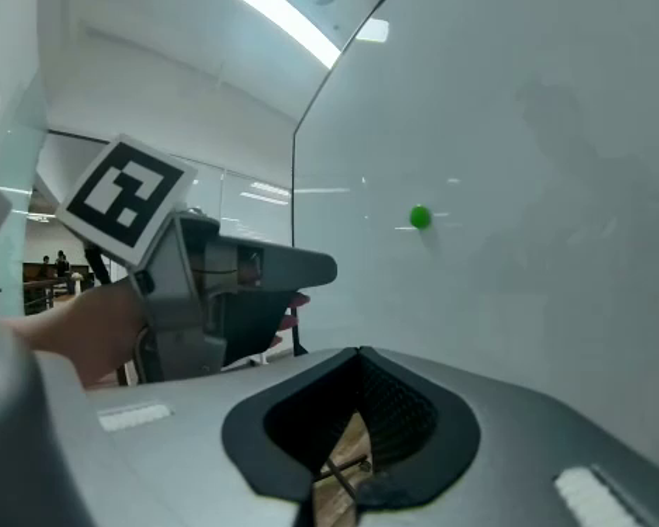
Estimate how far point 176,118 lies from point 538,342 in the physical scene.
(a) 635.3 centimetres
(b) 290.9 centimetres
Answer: (b)
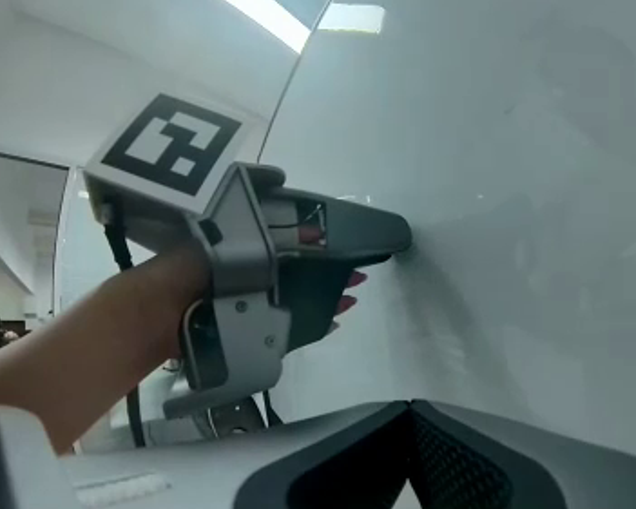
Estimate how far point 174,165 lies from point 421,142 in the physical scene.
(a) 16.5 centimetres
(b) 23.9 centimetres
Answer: (a)
